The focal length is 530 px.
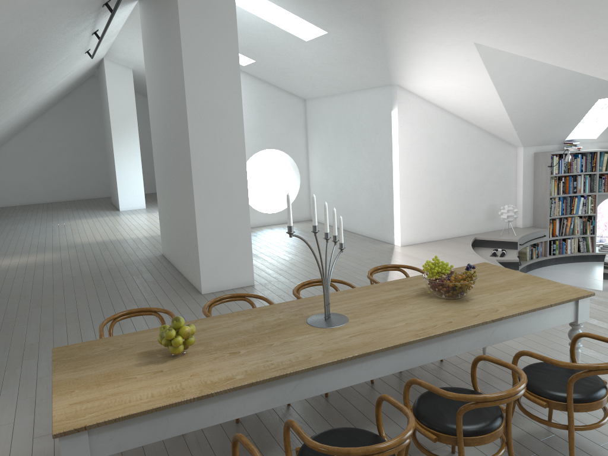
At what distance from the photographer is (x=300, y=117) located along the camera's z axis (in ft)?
37.0

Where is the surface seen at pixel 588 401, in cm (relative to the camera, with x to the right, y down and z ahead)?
(154, 103, 285)

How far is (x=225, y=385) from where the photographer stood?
8.28 feet

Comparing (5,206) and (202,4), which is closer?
(202,4)

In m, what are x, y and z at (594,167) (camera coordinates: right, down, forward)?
(5.24, -0.80, 9.48)

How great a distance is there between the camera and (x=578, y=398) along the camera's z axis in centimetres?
286

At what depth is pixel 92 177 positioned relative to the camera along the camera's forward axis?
18.1 m

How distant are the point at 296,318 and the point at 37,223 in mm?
11832

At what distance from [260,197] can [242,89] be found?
228 inches

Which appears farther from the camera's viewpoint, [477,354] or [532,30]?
[532,30]

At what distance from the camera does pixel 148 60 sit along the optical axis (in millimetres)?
8160

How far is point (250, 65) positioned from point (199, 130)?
4057 mm

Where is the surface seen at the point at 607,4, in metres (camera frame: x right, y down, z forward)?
(2.56, -1.75, 4.43)

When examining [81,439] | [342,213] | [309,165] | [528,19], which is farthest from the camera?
[309,165]

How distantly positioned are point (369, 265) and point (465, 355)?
3133mm

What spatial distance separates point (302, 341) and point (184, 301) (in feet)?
12.1

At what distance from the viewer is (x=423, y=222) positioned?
8.85m

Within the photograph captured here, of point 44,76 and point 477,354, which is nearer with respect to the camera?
point 477,354

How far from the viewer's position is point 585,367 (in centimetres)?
270

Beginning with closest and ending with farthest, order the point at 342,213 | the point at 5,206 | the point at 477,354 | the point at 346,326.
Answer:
the point at 346,326 → the point at 477,354 → the point at 342,213 → the point at 5,206

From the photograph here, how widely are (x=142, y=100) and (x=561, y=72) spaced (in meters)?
14.6

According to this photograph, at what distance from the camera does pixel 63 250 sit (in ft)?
32.0

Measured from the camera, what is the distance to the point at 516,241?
877cm
